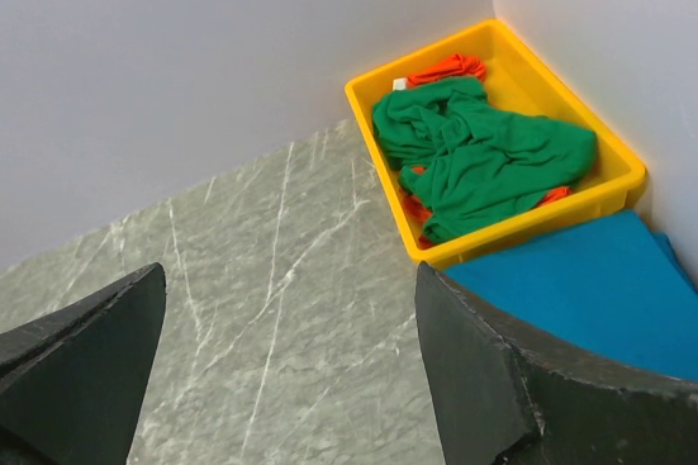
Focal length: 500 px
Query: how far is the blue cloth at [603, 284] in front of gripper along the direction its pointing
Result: 173mm
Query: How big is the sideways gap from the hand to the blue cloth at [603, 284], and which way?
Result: Right: 289mm
